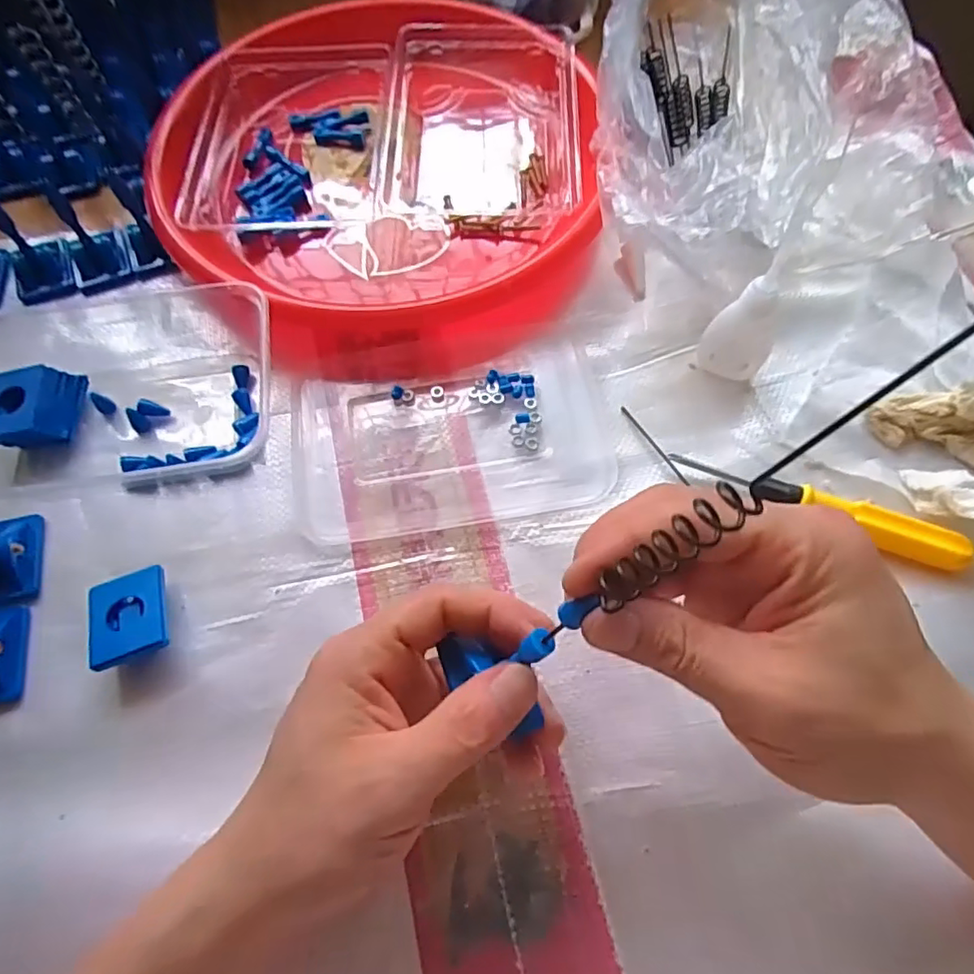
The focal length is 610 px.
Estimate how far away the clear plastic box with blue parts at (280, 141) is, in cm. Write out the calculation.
Edges: (171, 104), (382, 104)
Real size ≈ 14.3 cm
Size in the image = 382 - 171 = 211 px
Depth = focal length · real size / size in the image = 610 · 14.3 / 211 = 41.3 cm
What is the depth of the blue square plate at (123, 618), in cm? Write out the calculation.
Edges: (161, 567), (90, 669)
Real size ≈ 5.9 cm
Size in the image = √((161 - 90)² + (669 - 567)²) = 124 px
Depth = focal length · real size / size in the image = 610 · 5.9 / 124 = 29.0 cm
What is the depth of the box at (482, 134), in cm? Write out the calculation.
Edges: (493, 23), (493, 240)
Real size ≈ 14.7 cm
Size in the image = 240 - 23 = 217 px
Depth = focal length · real size / size in the image = 610 · 14.7 / 217 = 41.3 cm
